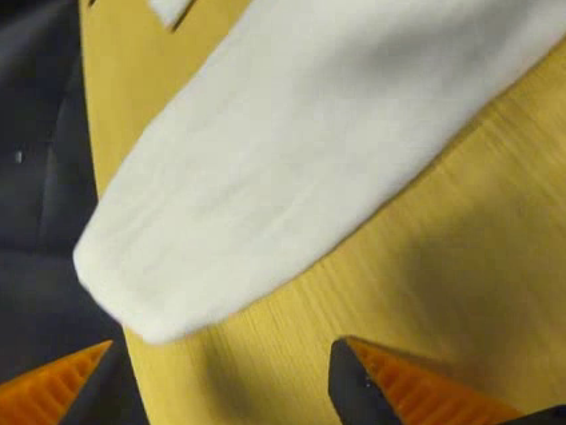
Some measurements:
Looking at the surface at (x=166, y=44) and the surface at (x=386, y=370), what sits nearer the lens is the surface at (x=386, y=370).
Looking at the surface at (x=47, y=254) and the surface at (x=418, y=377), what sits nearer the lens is the surface at (x=418, y=377).
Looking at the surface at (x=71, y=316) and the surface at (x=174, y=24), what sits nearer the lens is the surface at (x=174, y=24).
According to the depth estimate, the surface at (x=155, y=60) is 31.9 centimeters from the camera.
